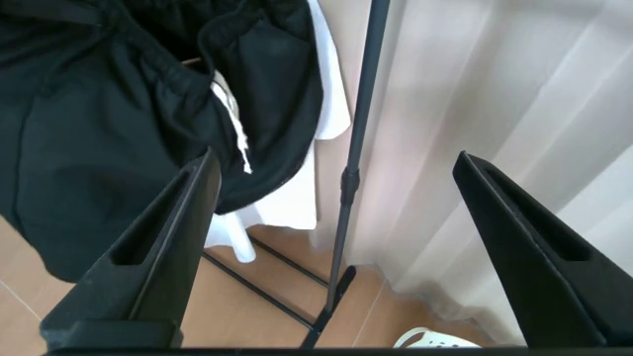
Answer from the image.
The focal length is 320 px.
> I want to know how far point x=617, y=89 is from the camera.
Roughly 43.1 cm.
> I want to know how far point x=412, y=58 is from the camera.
Roughly 56.1 cm.
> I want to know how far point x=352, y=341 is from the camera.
Roughly 111.8 cm.
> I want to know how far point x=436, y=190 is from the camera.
Roughly 80.0 cm.
